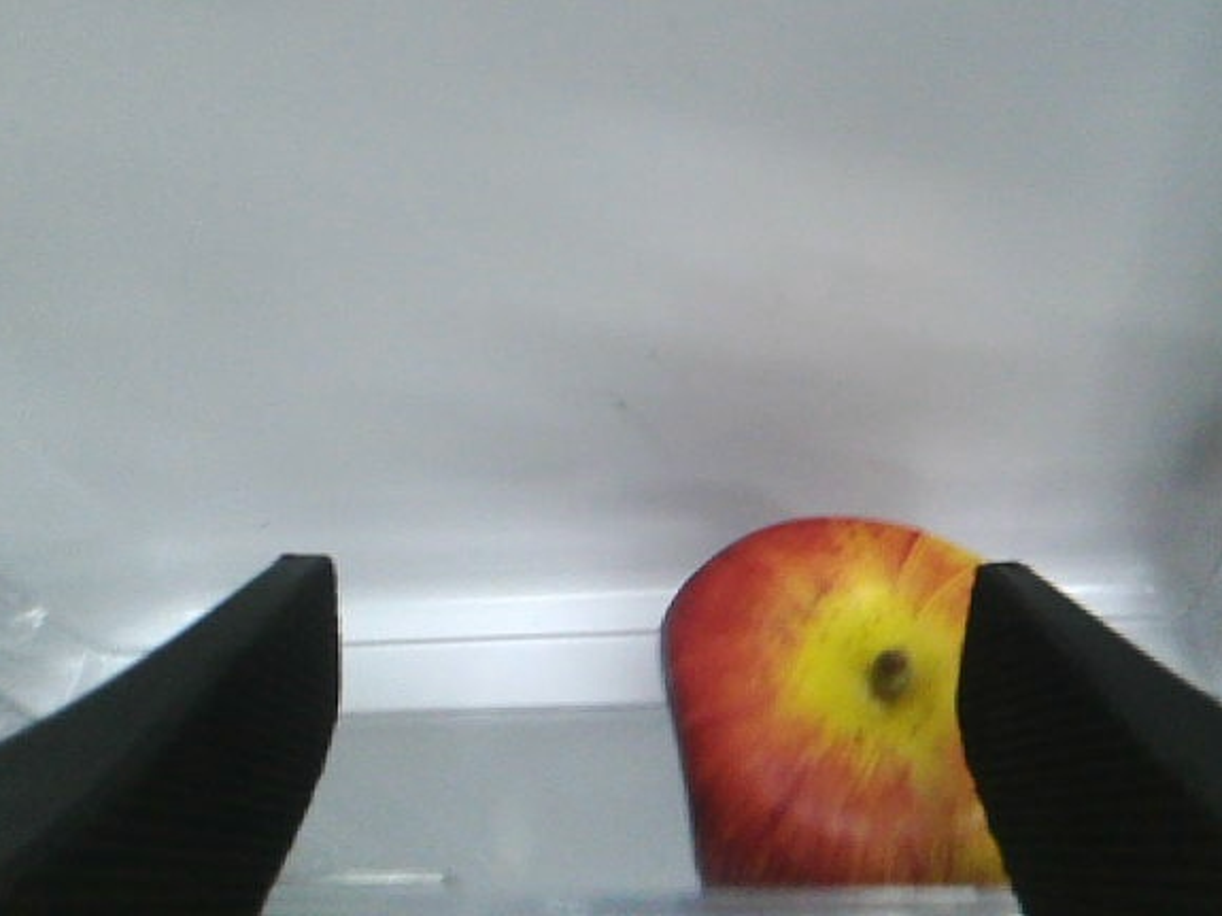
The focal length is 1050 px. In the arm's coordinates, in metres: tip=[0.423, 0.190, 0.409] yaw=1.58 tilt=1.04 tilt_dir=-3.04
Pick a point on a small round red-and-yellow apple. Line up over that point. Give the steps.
Small round red-and-yellow apple: at (832, 713)
Spot straight below the gripper: (718, 794)
Offset right in the image ≈ 0.019 m
Offset up in the image ≈ 0.011 m
Image right, in the arm's axes = (cos(yaw), sin(yaw)) = (cos(1.58), sin(1.58)) = (-0.009, 1.000)
Image up, in the arm's axes = (-sin(yaw), cos(yaw)) = (-1.000, -0.009)
Move = offset right * image right + offset up * image up = 0.019 * (-0.009, 1.000) + 0.011 * (-1.000, -0.009) = (-0.011, 0.019) m
Target = tip + move = (0.423, 0.190) + (-0.011, 0.019) = (0.412, 0.209) m
Length of the move = sqrt((-0.011)^2 + 0.019^2) = 0.022 m
Lined up before moving (within 0.02 m)? 0.022 >= 0.02, so no
